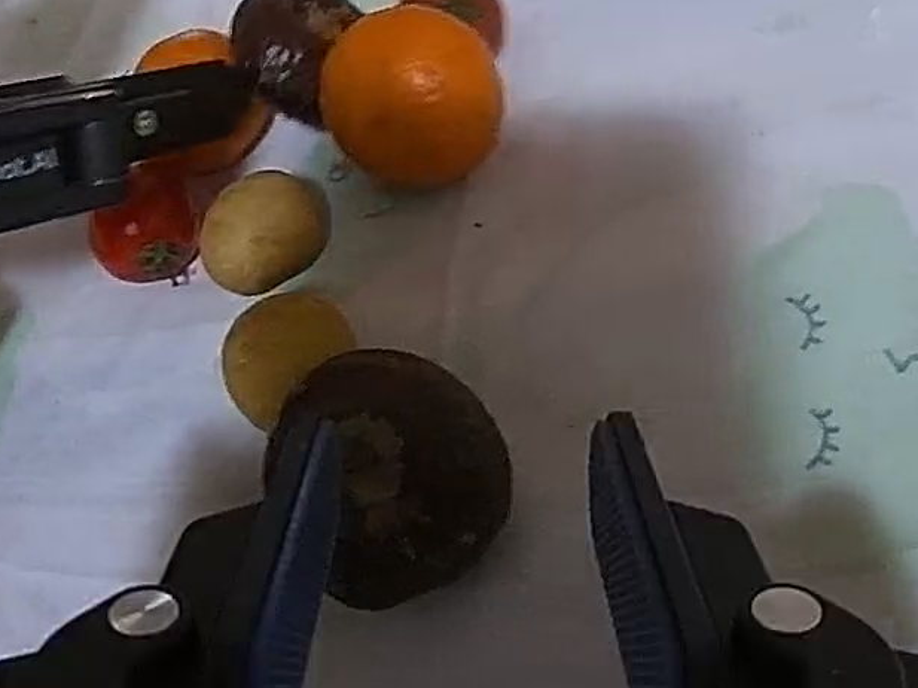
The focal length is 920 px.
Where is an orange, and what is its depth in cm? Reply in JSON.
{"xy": [411, 93], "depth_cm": 18.6}
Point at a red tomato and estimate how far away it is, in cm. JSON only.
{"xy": [148, 240], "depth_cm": 20.5}
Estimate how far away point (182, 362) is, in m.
0.197
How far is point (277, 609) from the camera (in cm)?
8.2
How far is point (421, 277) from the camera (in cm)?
19.0
